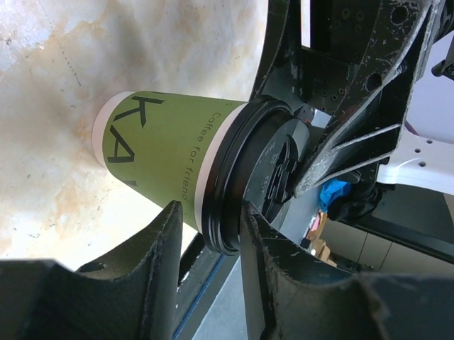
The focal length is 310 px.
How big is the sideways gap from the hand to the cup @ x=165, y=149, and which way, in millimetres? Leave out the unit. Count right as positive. -22
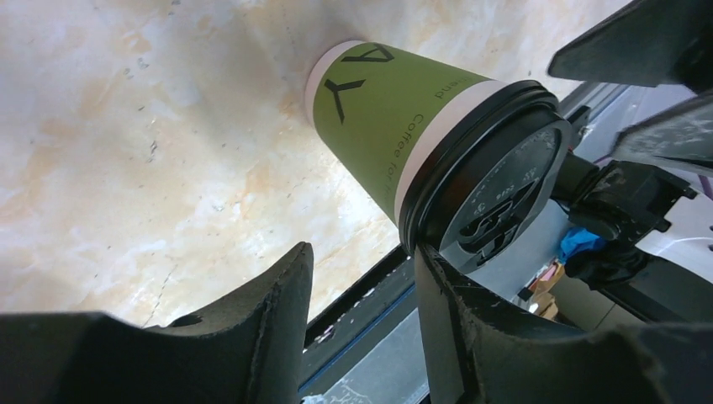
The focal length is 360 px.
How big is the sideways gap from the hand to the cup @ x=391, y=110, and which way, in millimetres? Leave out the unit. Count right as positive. 12
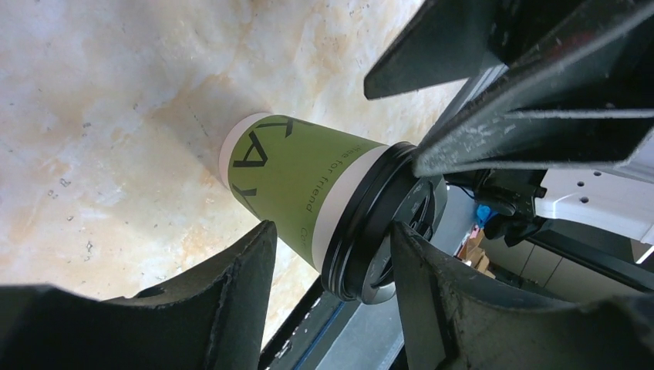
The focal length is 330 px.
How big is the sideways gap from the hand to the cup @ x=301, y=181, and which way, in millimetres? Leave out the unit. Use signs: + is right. -15
